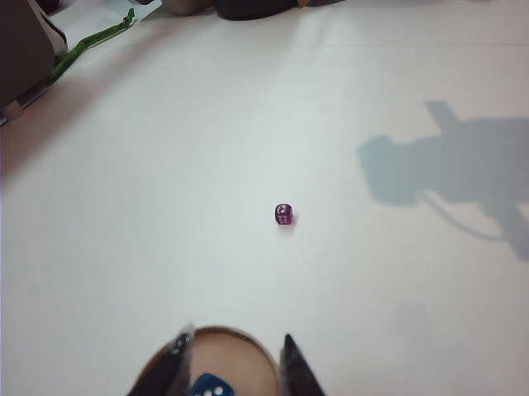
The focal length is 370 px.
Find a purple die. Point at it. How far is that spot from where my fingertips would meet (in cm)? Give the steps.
Where the fingertips would meet: at (234, 349), depth ≈ 9.5 cm
Purple die: at (283, 214), depth ≈ 28.2 cm
Forward = object depth - fingertip depth = 28.2 - 9.5 = 18.7 cm
Right of the fingertips ≈ 1.8 cm
Down from the fingertips ≈ -2.6 cm
Straight-line distance = √(forward² + right² + down²) = √(18.7² + 1.8² + (-2.6)²) = 19.0 cm
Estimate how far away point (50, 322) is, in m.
0.261
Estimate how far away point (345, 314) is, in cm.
23.1
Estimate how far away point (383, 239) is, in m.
0.265
